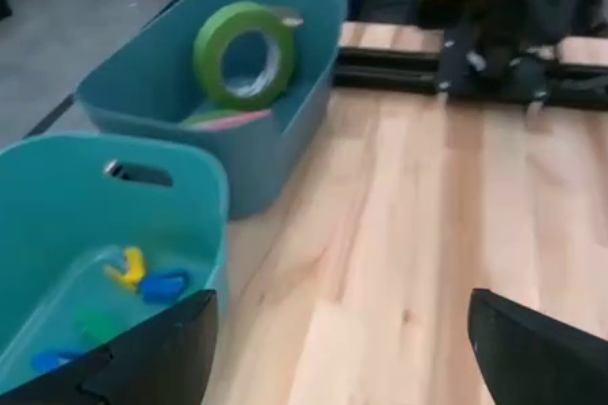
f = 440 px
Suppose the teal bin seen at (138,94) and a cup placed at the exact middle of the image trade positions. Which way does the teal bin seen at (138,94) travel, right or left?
Right
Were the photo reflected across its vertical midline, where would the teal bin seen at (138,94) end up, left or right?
Right
